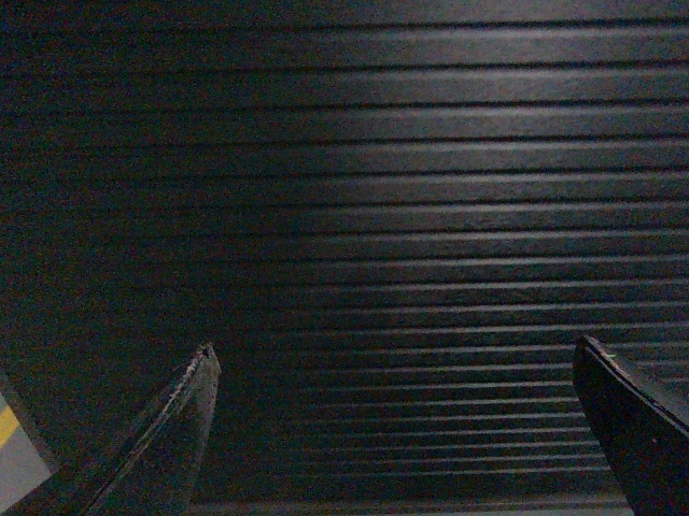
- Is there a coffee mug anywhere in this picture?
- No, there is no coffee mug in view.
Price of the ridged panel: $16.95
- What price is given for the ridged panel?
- The ridged panel's price is given as $16.95.
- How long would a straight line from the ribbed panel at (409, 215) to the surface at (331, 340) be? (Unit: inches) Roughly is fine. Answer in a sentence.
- I get 5 inches.
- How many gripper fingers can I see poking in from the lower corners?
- Two fingers
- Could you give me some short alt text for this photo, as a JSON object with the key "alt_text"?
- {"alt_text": "Close view of a dark surface with horizontal ridges, with black gripper fingers at the lower left and lower right."}
